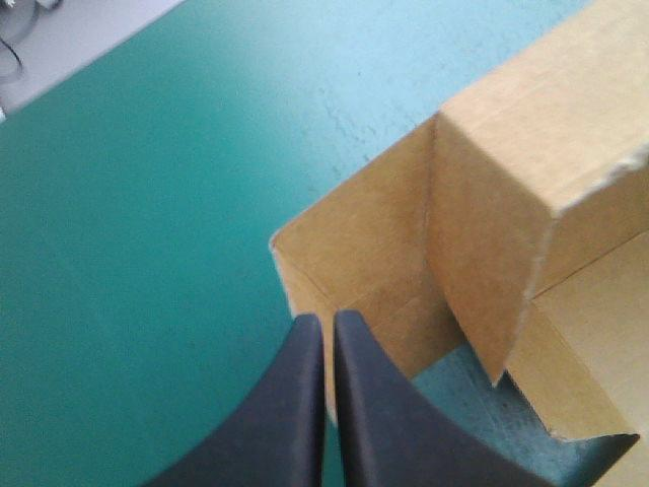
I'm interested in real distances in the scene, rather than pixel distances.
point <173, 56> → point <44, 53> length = 156.0 cm.
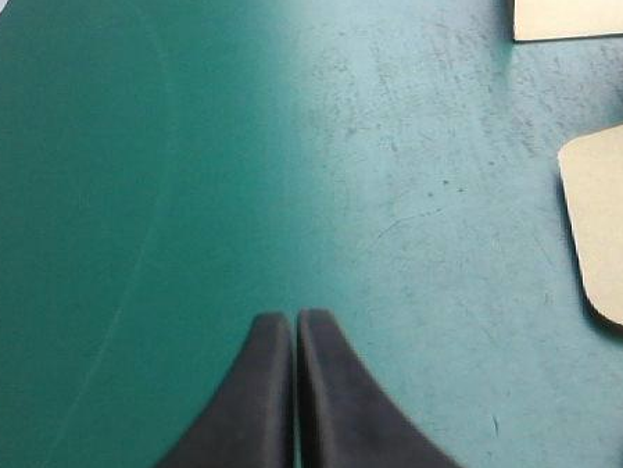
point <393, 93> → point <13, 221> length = 26.5 cm.
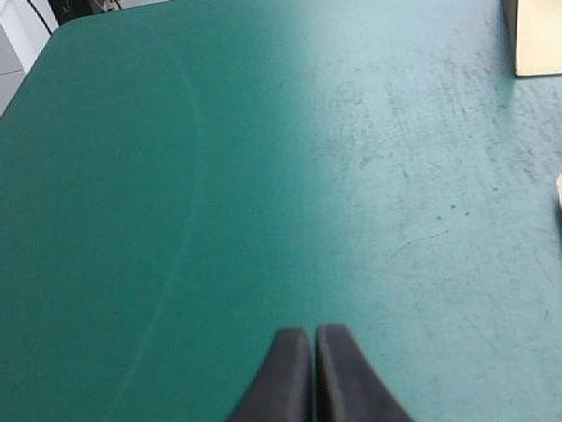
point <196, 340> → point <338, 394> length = 27.3 cm.
